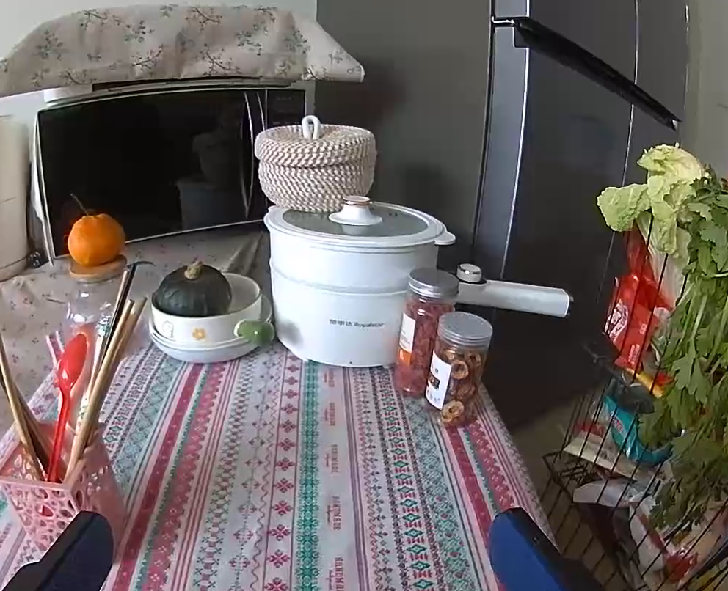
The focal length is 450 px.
The spot at (283, 565) has a depth from the camera of 11.9 in.
In this image, the depth of the spot at (99, 571) is roughly 3.1 in.
Comparing the spot at (87, 361) with the spot at (346, 286), the nearer to the camera is the spot at (87, 361).
